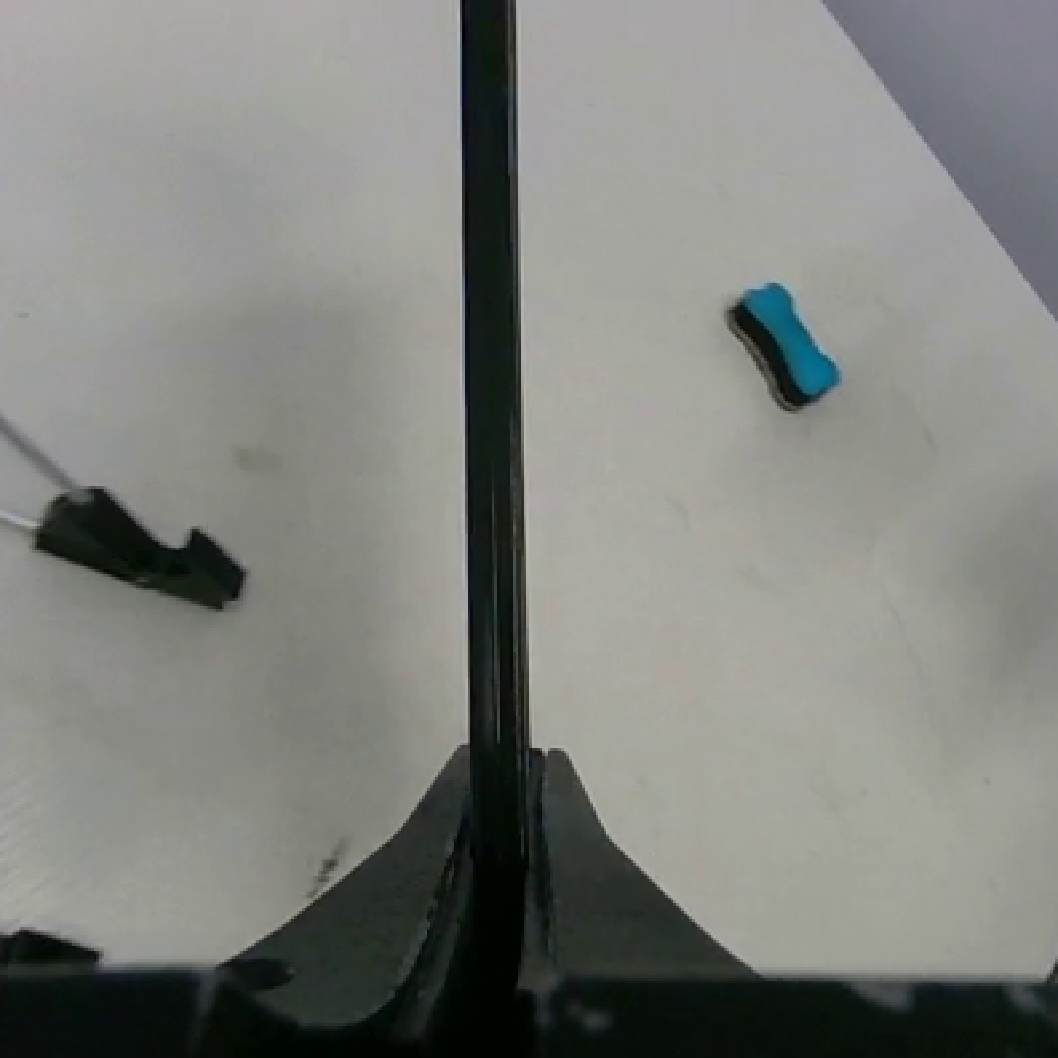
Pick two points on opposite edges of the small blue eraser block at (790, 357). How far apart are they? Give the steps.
Actual span ≈ 7.1 cm
Endpoints: (750, 293), (817, 399)
Span in the image = √((817 - 750)² + (399 - 293)²) = 125 px
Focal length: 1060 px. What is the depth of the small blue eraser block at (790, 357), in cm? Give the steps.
Distance from the camera = focal length · actual span / span in the image = 1060 · 7.1 / 125 = 60.2 cm
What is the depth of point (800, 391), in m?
0.587
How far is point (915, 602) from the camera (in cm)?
60.5
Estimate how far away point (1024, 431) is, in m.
0.719
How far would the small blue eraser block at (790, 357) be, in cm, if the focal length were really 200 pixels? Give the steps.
Distance from the camera = focal length · actual span / span in the image = 200 · 7.1 / 125 = 11.4 cm
